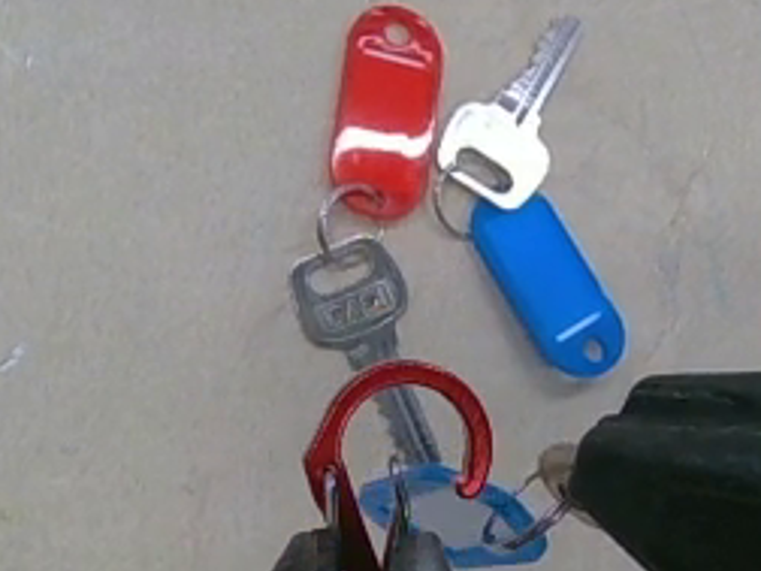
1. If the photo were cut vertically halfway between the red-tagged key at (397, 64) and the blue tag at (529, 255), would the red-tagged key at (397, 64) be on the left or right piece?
left
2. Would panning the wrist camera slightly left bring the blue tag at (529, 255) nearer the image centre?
no
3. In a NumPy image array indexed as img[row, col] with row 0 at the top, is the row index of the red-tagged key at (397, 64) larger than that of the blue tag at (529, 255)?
no
